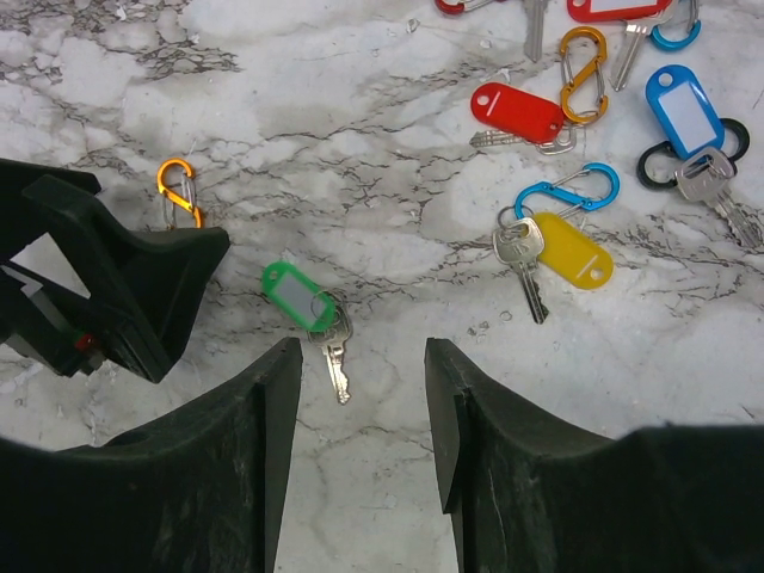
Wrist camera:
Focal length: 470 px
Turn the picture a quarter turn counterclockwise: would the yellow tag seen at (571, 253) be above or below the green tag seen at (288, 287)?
above
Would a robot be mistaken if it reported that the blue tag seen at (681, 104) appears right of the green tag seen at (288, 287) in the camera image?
no
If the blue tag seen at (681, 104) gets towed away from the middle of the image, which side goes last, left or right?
left
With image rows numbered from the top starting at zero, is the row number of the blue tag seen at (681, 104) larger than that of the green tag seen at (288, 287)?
no
